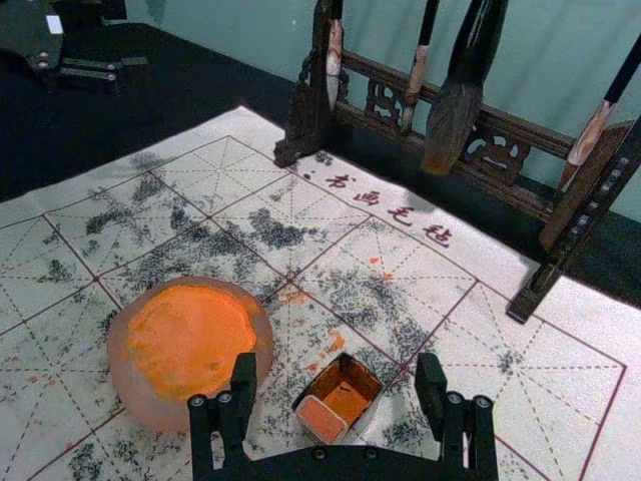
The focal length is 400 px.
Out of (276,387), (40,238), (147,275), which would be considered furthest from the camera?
(40,238)

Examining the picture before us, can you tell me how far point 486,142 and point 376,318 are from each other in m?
0.15

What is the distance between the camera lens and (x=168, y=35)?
2.206ft

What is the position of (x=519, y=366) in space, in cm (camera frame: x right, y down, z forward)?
(12.5, 7.8, 24.3)

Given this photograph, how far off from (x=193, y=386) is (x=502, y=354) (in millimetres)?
187

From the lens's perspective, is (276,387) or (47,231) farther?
(47,231)

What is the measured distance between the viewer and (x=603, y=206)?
0.745 ft

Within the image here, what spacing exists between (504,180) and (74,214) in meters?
0.34

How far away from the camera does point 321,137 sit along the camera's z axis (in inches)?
15.82

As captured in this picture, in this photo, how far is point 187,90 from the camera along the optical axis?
515 mm

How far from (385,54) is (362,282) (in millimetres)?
282

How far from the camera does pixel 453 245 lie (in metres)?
0.32

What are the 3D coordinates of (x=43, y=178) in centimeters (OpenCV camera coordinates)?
(-25.8, -5.8, 36.7)

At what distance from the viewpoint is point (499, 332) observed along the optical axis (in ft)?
0.85

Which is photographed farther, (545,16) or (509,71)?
(509,71)

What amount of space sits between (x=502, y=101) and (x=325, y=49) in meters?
0.18

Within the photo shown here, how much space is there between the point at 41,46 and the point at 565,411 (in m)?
0.41

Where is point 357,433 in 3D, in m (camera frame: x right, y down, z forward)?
(0.020, 0.098, 0.199)

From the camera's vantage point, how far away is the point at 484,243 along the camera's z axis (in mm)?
319

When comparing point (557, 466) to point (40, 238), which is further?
point (40, 238)

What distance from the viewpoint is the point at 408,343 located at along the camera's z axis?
9.92 inches

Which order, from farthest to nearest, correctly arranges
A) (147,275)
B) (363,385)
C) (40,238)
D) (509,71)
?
1. (509,71)
2. (40,238)
3. (147,275)
4. (363,385)

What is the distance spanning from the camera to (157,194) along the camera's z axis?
356 mm
